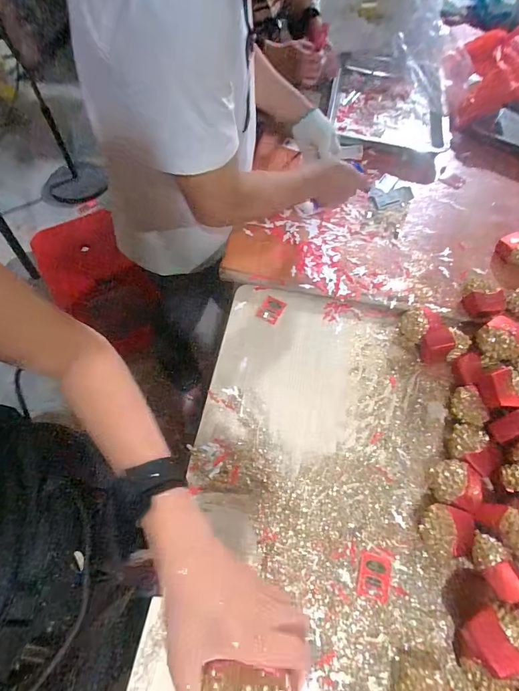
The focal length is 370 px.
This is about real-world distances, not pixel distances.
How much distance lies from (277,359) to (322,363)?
0.086 m

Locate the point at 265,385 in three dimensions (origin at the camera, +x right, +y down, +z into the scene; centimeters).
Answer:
(1.2, 7.3, 68.3)

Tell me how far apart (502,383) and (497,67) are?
0.983 metres

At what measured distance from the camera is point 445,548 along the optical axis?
546 mm

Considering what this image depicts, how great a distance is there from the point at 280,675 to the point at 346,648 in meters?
0.311

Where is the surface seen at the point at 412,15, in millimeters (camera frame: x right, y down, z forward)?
(447, -966, 1097)

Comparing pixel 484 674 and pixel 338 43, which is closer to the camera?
pixel 484 674

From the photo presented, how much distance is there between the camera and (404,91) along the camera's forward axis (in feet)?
3.837

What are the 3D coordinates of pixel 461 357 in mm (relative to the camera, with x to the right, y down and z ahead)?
(377, 22, 700)

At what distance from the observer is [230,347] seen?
0.713 m

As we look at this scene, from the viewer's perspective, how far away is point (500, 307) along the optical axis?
741 mm

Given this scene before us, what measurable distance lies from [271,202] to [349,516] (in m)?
0.500

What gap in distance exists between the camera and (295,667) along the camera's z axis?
28.1cm

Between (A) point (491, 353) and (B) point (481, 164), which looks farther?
(B) point (481, 164)

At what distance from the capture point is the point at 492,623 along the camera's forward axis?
1.571 feet

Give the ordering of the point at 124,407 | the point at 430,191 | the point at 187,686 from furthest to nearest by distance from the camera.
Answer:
the point at 430,191 → the point at 124,407 → the point at 187,686

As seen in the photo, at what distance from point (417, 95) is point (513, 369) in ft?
3.139

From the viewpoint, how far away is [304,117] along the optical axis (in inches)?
32.85

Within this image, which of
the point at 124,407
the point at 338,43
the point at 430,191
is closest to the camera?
the point at 124,407

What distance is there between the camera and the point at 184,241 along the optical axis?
0.744 meters

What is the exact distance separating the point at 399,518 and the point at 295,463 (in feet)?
0.597

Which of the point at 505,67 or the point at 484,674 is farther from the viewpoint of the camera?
the point at 505,67

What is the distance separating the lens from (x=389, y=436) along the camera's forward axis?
25.79 inches
